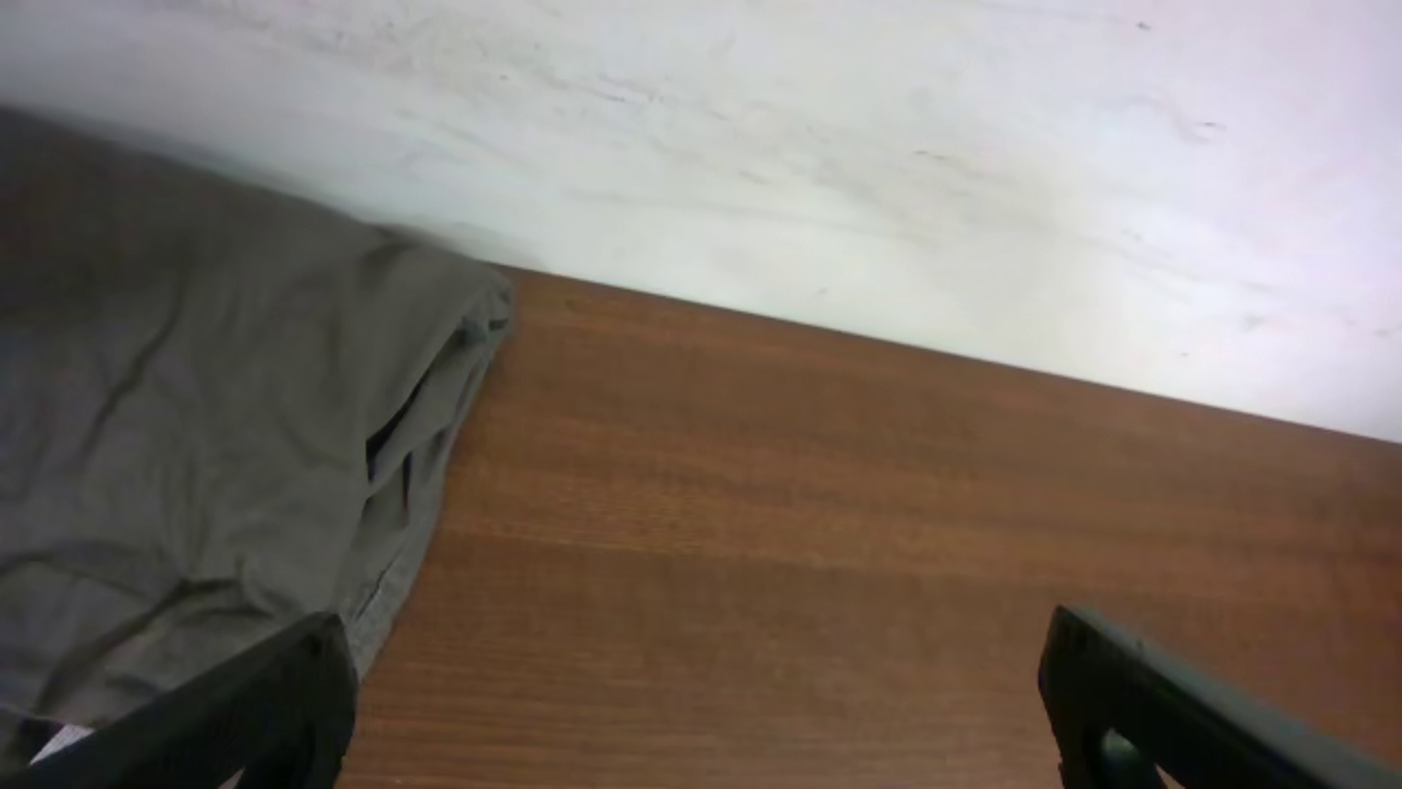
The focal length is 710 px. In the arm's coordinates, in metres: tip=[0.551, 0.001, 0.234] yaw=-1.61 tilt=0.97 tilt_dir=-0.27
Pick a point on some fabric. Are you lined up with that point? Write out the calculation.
Fabric: pixel (250, 342)
Going straight down, the gripper lands at: (515, 723)
Gap right in the picture ~ -0.123 m
Gap up in the picture ~ 0.130 m
Picture right, in the arm's axes = (cos(yaw), sin(yaw)) = (cos(-1.61), sin(-1.61)) = (-0.039, -0.999)
Picture up, in the arm's axes = (-sin(yaw), cos(yaw)) = (0.999, -0.039)
Move = gap right * picture right + gap up * picture up = -0.123 * (-0.039, -0.999) + 0.130 * (0.999, -0.039) = (0.135, 0.118) m
Goal = tip + move = (0.551, 0.001) + (0.135, 0.118) = (0.686, 0.119) m
Distance to move = sqrt(0.135**2 + 0.118**2) = 0.179 m
Lined up (within 0.02 m)? 0.179 >= 0.02, so no
